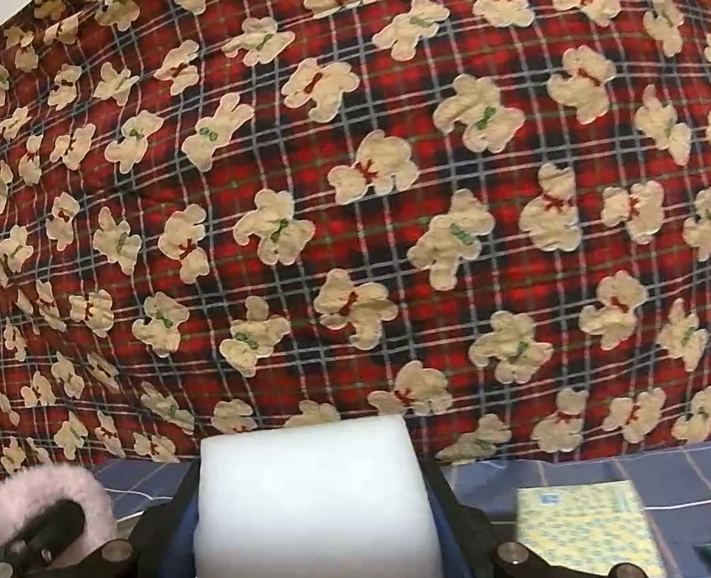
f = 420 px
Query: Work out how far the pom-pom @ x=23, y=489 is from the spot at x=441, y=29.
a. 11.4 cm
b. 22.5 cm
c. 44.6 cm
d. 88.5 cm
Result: c
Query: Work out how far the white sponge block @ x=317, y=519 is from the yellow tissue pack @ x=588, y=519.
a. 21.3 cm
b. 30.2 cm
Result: a
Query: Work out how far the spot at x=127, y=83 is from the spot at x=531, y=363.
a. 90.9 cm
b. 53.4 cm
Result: b
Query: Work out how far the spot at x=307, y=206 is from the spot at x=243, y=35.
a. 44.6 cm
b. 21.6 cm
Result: b
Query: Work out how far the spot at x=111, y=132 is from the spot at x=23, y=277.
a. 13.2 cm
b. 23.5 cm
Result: b
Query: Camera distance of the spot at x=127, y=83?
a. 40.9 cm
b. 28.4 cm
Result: a
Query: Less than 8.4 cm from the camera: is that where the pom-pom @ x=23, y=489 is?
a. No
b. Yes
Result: a
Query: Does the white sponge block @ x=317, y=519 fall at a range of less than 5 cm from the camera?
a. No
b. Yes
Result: a
